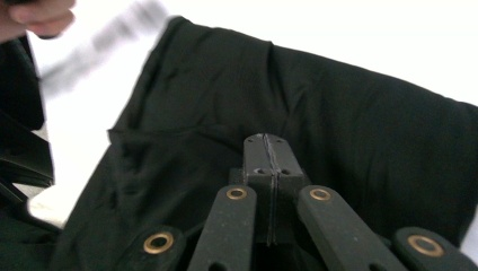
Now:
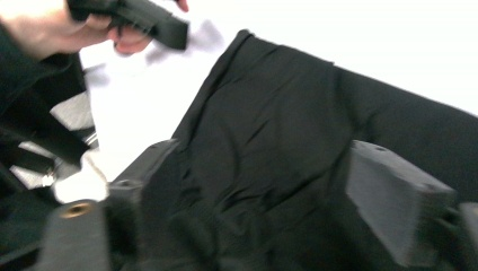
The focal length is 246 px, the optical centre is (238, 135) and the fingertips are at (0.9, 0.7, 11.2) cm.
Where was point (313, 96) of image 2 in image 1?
[247, 80]
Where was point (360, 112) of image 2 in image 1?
[293, 89]
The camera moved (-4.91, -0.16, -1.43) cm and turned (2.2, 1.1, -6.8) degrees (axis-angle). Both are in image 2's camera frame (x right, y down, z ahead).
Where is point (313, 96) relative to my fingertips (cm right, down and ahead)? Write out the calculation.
In image 1: (247, 80)
Lens distortion: small
With the camera's turn undone = (247, 80) rotated by (-2.2, -1.1, 6.8) degrees = (248, 91)
Shift in x = 248 - 313 = -65 px
Pixels from centre = 248 - 238 = 10 px
Depth = (focal length * move right - pixels from centre * move ahead) / shift = (246 * (-4.91) - 10 * (-1.43)) / (-65) = (-1207.86 - (-14.3)) / (-65) = -1193.56 / (-65) = 18.4 cm
Right of the camera = (x - centre x) * depth / focal length = (313 - 238) * 18.4 / 246 = 5.6 cm
Down from the camera = (y - centre y) * depth / focal length = (96 - 135) * 18.4 / 246 = -2.9 cm
Offset = (right, down, depth) - fingertips = (5.6, -2.9, 18.4) - (0.9, 0.7, 11.2) = (4.7, -3.6, 7.2) cm
If I closed now, would that point be between the fingertips? no
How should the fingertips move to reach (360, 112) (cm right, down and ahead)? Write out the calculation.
In image 1: (293, 89)
Lens distortion: small
With the camera's turn undone = (293, 89) rotated by (-2.2, -1.1, 6.8) degrees = (292, 105)
Shift in x = 292 - 360 = -68 px
Pixels from centre = 292 - 238 = 54 px
Depth = (focal length * move right - pixels from centre * move ahead) / shift = (246 * (-4.91) - 54 * (-1.43)) / (-68) = (-1207.86 - (-77.22)) / (-68) = -1130.64 / (-68) = 16.6 cm
Right of the camera = (x - centre x) * depth / focal length = (360 - 238) * 16.6 / 246 = 8.2 cm
Down from the camera = (y - centre y) * depth / focal length = (112 - 135) * 16.6 / 246 = -1.6 cm
Offset = (right, down, depth) - fingertips = (8.2, -1.6, 16.6) - (0.9, 0.7, 11.2) = (7.3, -2.3, 5.4) cm
If I closed now, would that point be between the fingertips? no
